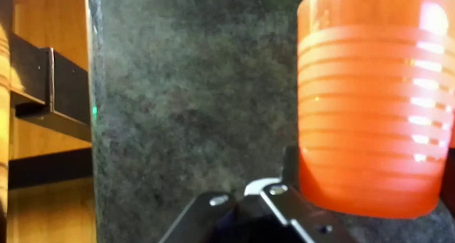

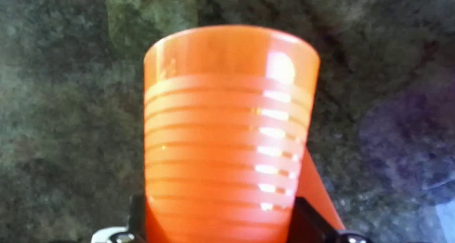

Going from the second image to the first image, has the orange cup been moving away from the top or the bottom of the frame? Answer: the bottom
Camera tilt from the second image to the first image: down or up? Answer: down
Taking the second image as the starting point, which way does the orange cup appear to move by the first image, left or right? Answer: right
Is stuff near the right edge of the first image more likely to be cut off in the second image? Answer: no
